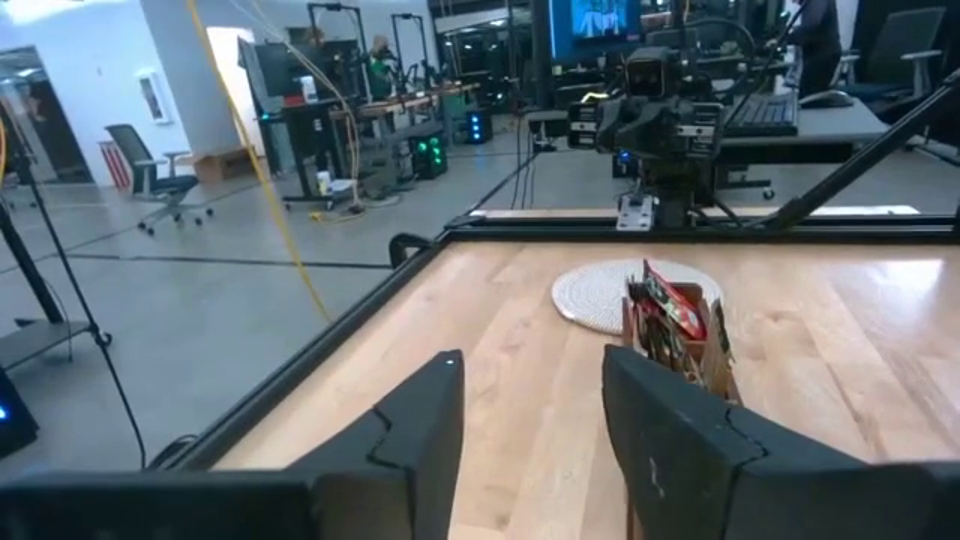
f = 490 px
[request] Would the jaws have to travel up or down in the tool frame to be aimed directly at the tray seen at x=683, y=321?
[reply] Down
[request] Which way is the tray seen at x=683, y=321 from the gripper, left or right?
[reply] right
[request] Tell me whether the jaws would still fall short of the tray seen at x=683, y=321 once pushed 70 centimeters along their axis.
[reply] No
